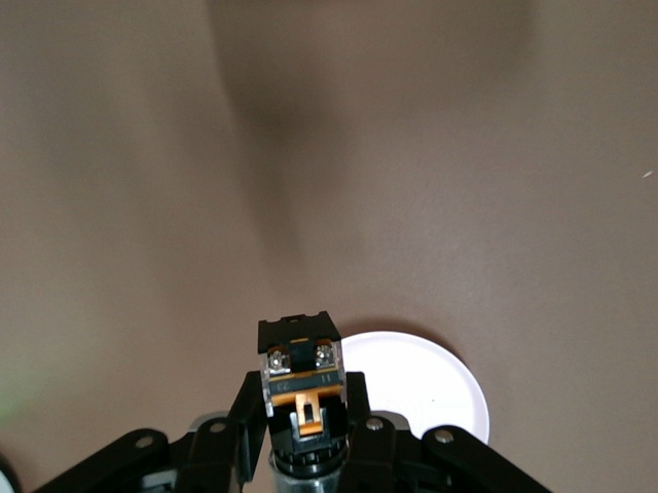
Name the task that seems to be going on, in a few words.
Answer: Holding or moving a small electrical component
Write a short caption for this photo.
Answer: A robot gripper holds a small black and orange electrical part above a plain brownish surface with a white round object on it.
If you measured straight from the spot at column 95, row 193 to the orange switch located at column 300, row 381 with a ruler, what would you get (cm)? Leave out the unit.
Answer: 32.5
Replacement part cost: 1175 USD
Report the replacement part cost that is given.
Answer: The replacement part cost is 1175 USD.
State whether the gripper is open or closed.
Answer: The gripper is closed around a small black and orange part.
